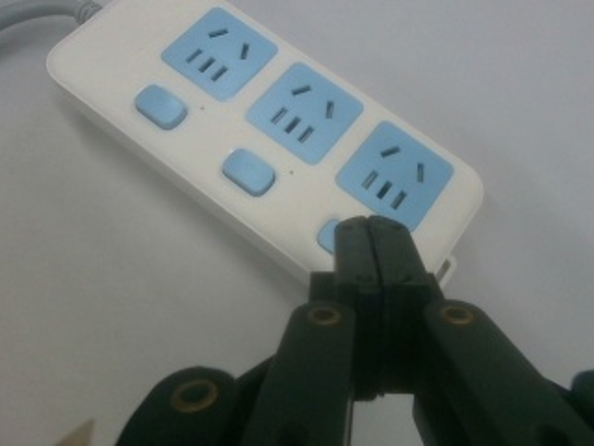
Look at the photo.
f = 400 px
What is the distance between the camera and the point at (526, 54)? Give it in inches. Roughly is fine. 8 inches
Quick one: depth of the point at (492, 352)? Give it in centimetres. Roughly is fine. 6 centimetres
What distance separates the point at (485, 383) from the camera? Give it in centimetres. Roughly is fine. 5 centimetres
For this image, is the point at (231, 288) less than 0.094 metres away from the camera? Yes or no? No
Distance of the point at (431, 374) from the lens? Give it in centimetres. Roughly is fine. 7 centimetres
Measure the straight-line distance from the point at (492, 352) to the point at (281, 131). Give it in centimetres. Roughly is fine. 11 centimetres
